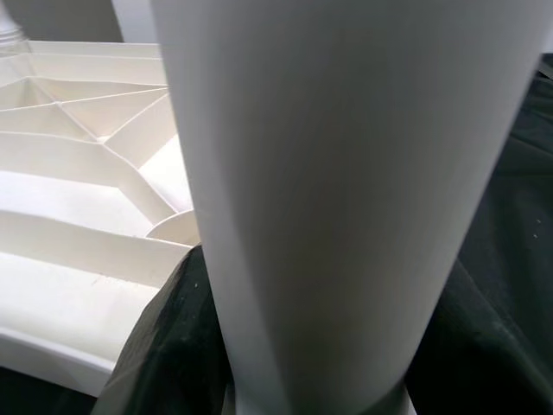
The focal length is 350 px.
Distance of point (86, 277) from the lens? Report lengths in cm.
approximately 15.3cm

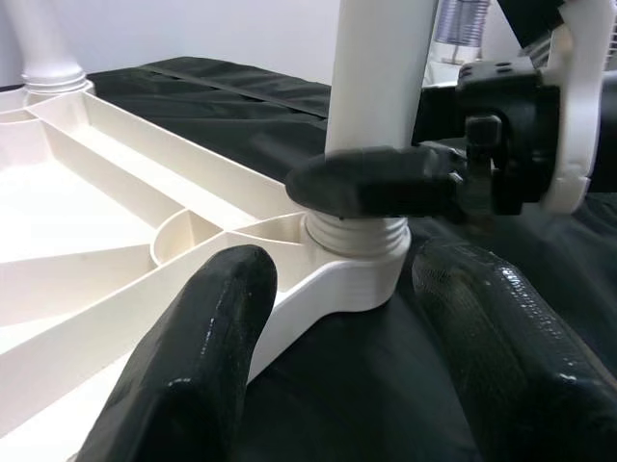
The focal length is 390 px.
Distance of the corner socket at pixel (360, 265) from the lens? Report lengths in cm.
approximately 17.1cm

